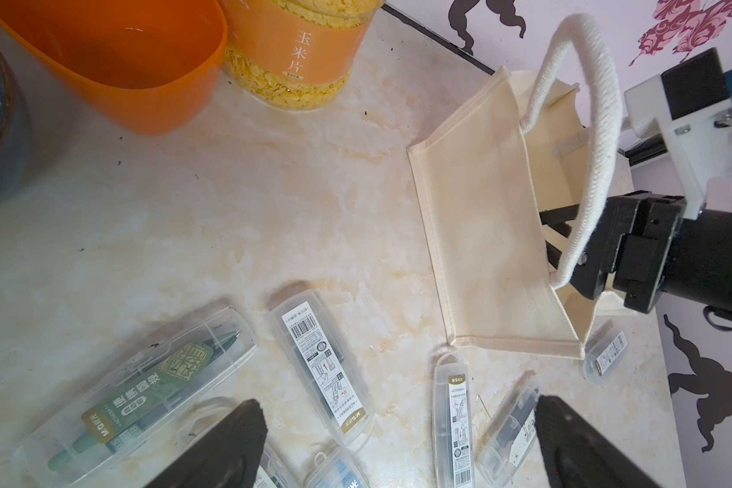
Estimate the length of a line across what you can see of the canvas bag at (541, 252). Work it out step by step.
Actual span ≈ 23.0 cm
Endpoints: (502, 68), (563, 356)
Span in pixels = √((563 - 502)² + (356 - 68)²) = 294 px
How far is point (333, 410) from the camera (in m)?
0.25
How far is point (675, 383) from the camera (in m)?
0.64
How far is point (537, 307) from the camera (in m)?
0.24
